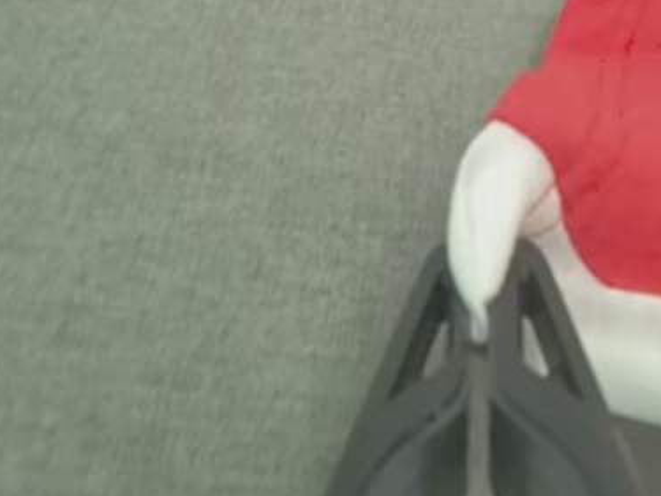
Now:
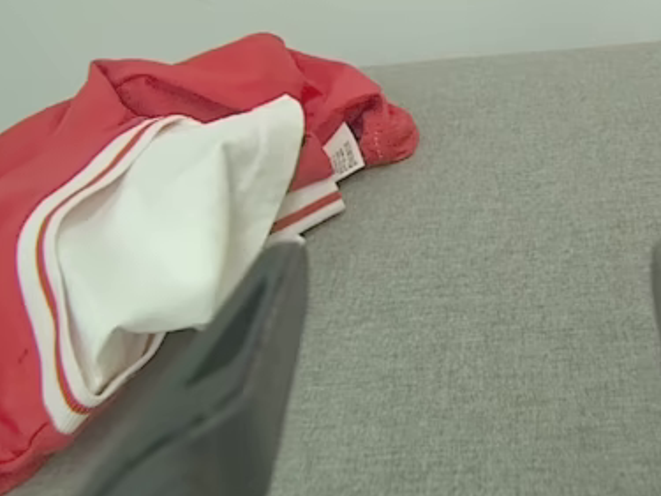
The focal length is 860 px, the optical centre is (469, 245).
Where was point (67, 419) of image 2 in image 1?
out of view
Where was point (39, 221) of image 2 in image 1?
out of view
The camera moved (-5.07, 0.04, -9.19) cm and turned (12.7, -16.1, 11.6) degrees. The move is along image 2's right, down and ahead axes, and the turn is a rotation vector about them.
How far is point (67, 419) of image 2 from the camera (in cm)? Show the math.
Same point in image 1: out of view, so can't triangulate
Depth ≈ 24.3 cm
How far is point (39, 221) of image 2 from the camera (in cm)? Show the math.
Same point in image 1: out of view, so can't triangulate
Depth ≈ 28.4 cm
